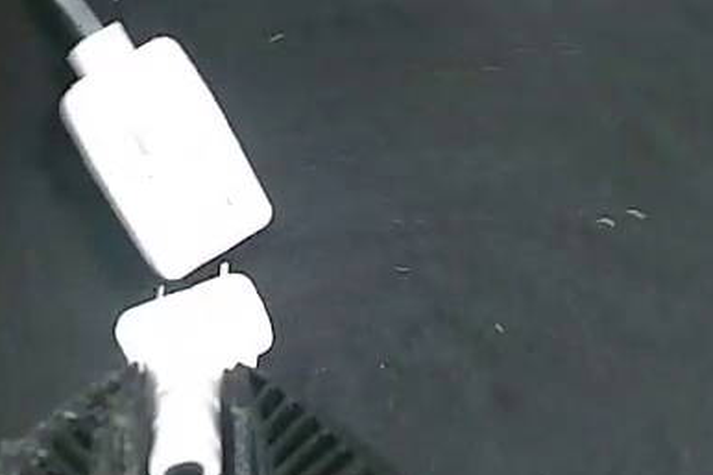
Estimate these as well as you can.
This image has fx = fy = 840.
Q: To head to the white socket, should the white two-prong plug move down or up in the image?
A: up
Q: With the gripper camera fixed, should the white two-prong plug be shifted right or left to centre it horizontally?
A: right
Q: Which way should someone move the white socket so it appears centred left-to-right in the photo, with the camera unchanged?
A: right
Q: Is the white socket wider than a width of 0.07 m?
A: no
